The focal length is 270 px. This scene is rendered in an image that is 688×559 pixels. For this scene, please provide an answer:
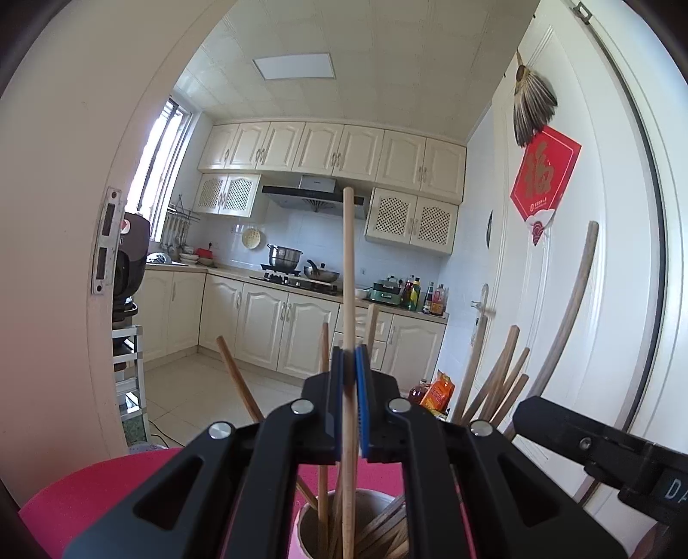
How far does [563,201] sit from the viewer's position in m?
0.463

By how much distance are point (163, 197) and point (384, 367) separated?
250.5cm

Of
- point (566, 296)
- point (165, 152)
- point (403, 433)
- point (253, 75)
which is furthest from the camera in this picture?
point (165, 152)

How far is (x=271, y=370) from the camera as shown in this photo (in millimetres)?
2055

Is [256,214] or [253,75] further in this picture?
[256,214]

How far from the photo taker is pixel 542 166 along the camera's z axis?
0.548m

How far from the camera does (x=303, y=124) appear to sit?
211.2 centimetres

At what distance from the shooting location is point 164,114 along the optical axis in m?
1.650

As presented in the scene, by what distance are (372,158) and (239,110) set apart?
4.651ft

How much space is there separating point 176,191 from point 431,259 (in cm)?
253.4

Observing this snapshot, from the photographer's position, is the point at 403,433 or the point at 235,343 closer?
the point at 403,433

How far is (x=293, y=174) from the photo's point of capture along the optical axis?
7.155 feet

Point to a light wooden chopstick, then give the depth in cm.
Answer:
(348, 267), 14.7 cm

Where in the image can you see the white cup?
[301,529]

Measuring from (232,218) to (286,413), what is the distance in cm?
285.7

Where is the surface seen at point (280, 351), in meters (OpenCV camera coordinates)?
(-0.524, 0.524, 2.036)

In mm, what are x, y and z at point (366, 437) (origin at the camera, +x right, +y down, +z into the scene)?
(6, 45, 69)

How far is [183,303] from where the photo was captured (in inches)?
71.76

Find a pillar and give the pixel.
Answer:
(65, 258)

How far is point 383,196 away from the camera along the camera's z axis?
2139 mm
